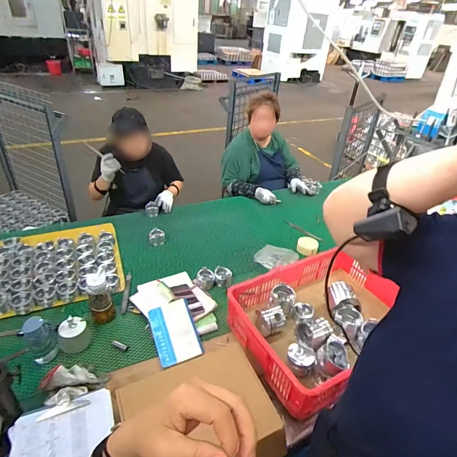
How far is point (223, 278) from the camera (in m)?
1.252
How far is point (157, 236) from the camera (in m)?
1.478
